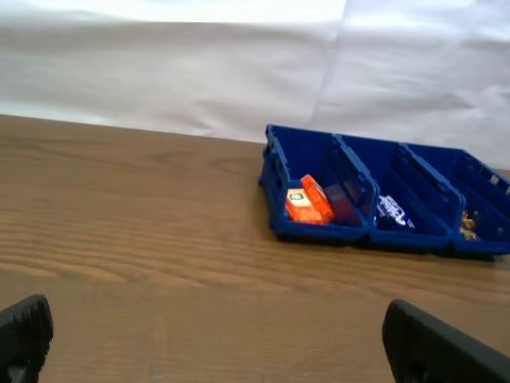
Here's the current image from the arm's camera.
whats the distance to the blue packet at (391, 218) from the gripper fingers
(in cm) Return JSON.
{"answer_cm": 37.1}

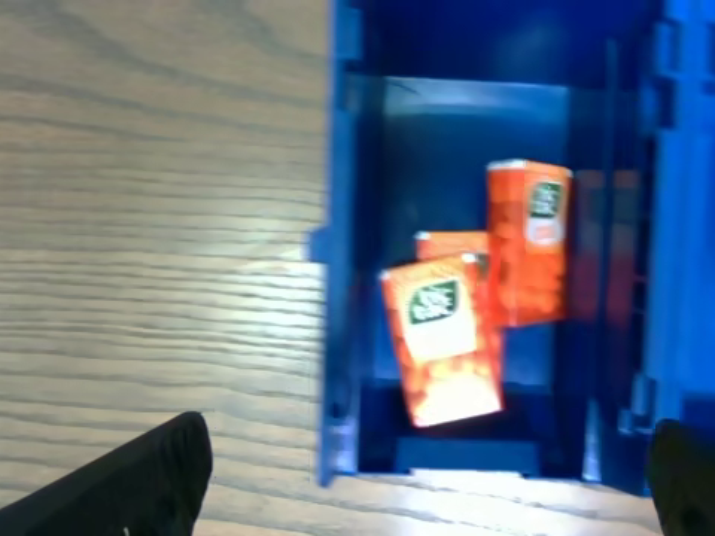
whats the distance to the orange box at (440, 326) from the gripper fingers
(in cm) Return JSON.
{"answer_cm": 8.6}

